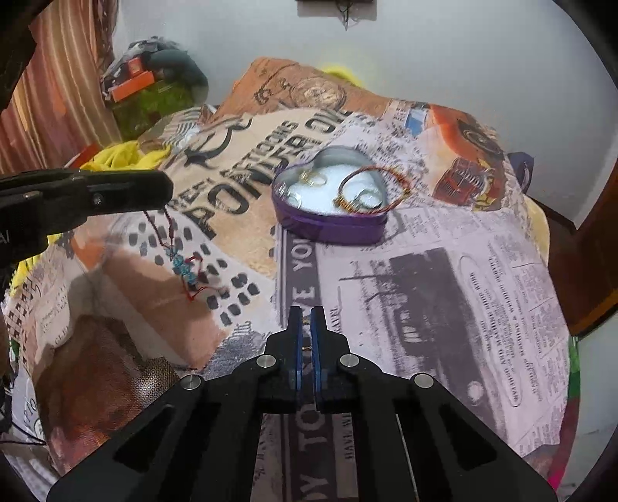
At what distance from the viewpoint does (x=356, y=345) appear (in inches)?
5.31

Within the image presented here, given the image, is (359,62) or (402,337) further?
(359,62)

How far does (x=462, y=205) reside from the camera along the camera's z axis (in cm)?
23.2

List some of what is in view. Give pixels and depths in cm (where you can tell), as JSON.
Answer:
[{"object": "printed newspaper-pattern cloth", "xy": [443, 293], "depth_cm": 15.4}, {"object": "red thread bracelet", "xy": [181, 267]}, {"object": "small gold ring", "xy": [306, 349]}, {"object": "thin reddish-gold bangle", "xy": [401, 182]}, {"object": "purple heart-shaped tin", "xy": [328, 228], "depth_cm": 18.6}]

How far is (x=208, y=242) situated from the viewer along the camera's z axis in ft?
0.61

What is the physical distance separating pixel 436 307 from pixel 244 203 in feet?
0.62

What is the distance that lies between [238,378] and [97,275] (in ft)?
0.48

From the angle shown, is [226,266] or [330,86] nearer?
[226,266]

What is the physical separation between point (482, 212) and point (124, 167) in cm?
73.8

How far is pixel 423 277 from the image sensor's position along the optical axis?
0.17 meters

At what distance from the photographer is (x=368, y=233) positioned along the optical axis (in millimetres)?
186

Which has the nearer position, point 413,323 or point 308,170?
point 413,323

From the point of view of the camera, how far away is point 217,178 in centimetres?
23.7

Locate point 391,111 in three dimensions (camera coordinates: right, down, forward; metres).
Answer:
(0.247, -0.396, 0.536)

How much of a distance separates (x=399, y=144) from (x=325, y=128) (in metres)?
0.10

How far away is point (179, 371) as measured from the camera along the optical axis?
0.11m

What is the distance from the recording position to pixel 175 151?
0.54m

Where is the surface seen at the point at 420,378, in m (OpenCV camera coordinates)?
(0.039, 0.041, 0.064)
